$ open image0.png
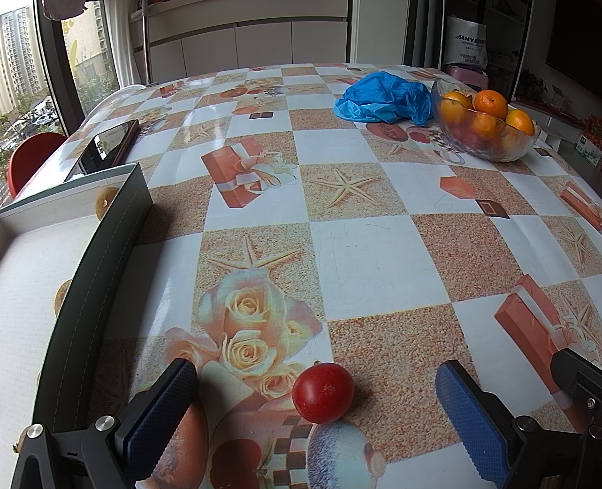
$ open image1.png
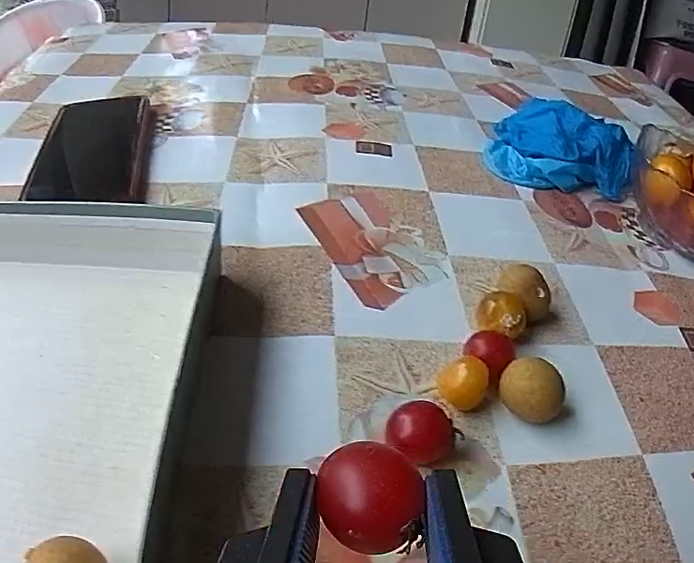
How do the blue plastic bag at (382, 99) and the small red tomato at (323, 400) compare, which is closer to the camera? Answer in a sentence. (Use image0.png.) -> Pretty sure it's the small red tomato.
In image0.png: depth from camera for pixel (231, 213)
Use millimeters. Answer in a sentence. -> It's 181 mm away.
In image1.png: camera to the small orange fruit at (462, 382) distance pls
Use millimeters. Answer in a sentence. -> That's 222 mm.
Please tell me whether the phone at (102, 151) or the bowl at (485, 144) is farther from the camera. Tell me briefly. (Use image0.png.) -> the phone
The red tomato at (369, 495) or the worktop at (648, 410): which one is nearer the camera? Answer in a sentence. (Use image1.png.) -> It's the red tomato.
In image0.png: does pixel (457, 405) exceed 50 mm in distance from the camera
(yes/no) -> yes
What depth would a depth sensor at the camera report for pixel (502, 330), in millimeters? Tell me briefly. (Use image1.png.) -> 252 mm.
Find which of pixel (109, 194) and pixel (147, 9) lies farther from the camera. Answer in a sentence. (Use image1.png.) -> Pixel (147, 9), it's more distant.
